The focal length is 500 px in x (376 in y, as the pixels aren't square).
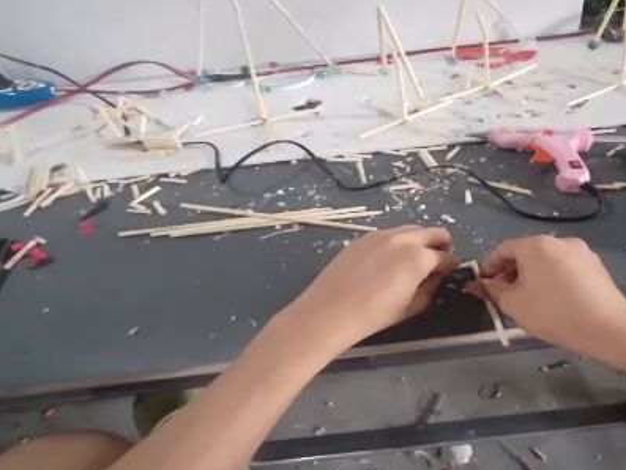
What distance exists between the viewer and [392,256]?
31.7 centimetres

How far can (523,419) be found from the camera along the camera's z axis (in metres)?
0.752

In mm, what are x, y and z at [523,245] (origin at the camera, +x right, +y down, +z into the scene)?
(135, 10, 303)

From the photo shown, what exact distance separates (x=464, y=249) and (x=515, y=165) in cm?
14.8

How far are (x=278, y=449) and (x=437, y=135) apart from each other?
2.149 feet

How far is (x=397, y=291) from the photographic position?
316mm

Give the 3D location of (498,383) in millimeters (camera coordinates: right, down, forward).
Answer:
(388, 413, 1013)

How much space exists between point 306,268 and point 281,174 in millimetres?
169

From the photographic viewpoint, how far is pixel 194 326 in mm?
416

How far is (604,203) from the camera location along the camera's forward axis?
1.320 ft

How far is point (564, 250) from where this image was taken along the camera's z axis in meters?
0.289

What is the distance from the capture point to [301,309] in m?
0.324

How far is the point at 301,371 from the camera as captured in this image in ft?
1.009

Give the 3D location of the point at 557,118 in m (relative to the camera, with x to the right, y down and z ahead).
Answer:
(0.273, -0.174, 0.512)

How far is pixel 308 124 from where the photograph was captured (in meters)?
0.600

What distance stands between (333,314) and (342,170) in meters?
0.265
